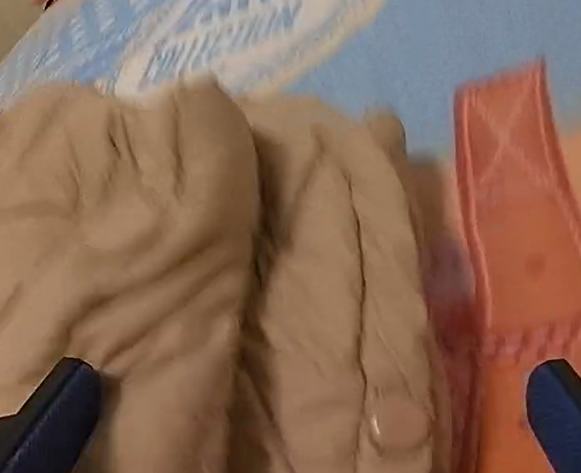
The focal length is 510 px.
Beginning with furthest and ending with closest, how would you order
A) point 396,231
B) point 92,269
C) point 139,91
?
point 139,91 → point 396,231 → point 92,269

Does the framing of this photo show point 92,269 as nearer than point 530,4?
Yes

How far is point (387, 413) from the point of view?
0.11 metres

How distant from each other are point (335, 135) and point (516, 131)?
0.08 m

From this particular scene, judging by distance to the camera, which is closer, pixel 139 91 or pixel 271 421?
pixel 271 421

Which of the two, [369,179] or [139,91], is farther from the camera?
[139,91]

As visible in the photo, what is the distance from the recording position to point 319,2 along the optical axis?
1.179ft

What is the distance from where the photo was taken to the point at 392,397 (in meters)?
0.12

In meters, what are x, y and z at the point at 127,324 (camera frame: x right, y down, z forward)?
(-0.039, 0.021, 0.118)

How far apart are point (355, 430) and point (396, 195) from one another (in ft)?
0.23

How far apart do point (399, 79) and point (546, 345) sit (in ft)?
0.54

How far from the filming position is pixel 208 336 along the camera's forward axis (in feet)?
0.40

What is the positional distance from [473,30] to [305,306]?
0.19 m

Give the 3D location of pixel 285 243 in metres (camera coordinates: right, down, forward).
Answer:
(-0.001, 0.002, 0.146)

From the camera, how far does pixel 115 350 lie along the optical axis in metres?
0.12

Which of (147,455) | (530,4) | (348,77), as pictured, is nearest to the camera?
(147,455)

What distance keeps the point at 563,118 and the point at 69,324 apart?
190 mm

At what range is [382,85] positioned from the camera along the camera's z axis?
0.26 m

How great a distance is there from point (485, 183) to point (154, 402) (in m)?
0.15

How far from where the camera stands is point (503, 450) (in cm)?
13.1

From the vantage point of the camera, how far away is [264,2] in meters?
0.41

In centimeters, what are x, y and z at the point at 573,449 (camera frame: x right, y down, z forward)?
(5.2, 4.1, 7.9)

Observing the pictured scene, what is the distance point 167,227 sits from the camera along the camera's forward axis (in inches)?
5.12
